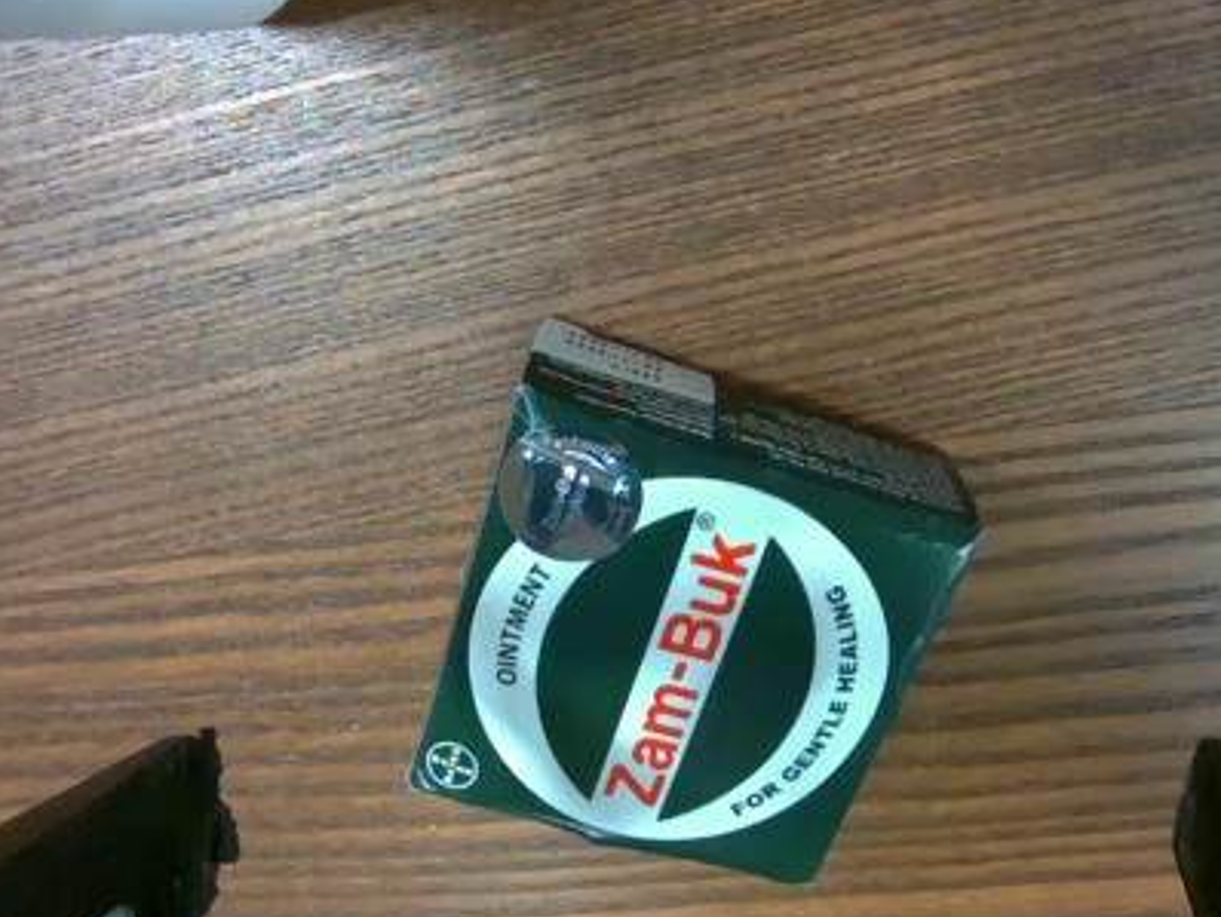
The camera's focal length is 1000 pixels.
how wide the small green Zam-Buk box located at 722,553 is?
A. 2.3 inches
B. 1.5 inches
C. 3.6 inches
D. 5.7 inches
A.
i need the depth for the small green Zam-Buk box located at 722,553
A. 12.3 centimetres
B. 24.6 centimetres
A.
